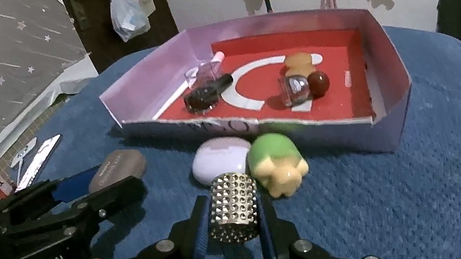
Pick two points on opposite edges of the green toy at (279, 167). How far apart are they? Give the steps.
True size ≈ 4.7 cm
Edges: (254, 140), (298, 186)
Size in pixels = √((298 - 254)² + (186 - 140)²) = 64 px
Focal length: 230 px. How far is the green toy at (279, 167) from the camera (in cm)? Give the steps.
Depth = focal length · true size / size in pixels = 230 · 4.7 / 64 = 16.9 cm
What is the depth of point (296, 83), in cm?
22.9
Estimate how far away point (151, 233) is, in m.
0.178
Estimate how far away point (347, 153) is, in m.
0.181
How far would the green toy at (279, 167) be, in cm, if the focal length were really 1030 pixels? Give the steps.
Depth = focal length · true size / size in pixels = 1030 · 4.7 / 64 = 75.6 cm
